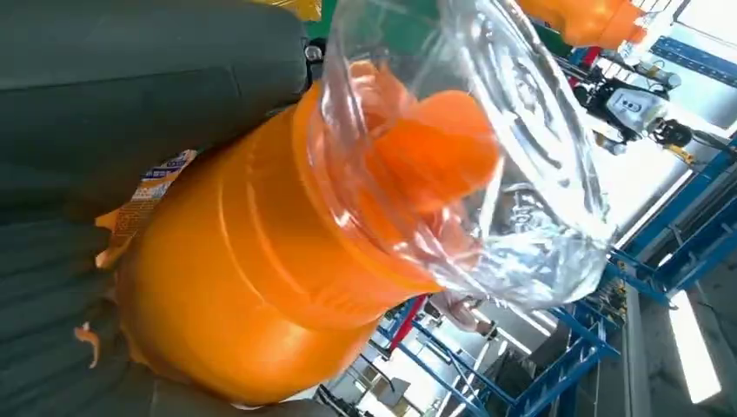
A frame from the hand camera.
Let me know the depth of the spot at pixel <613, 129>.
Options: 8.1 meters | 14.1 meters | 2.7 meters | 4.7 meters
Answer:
2.7 meters
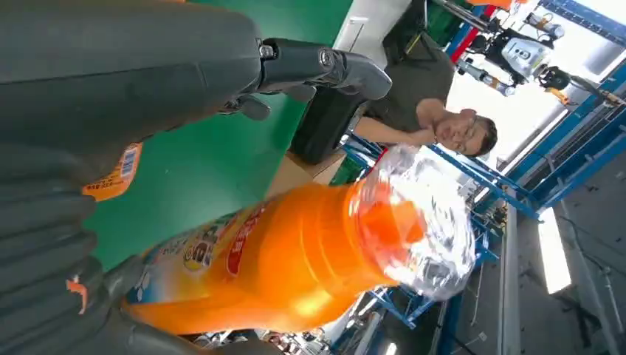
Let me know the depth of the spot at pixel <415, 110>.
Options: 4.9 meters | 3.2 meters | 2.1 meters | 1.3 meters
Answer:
1.3 meters
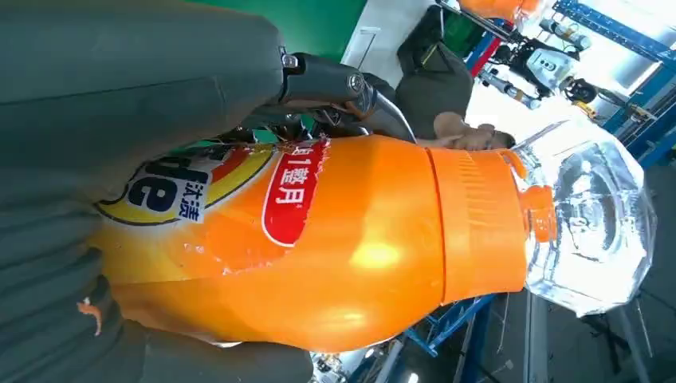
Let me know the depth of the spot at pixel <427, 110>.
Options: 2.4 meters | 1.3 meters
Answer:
1.3 meters
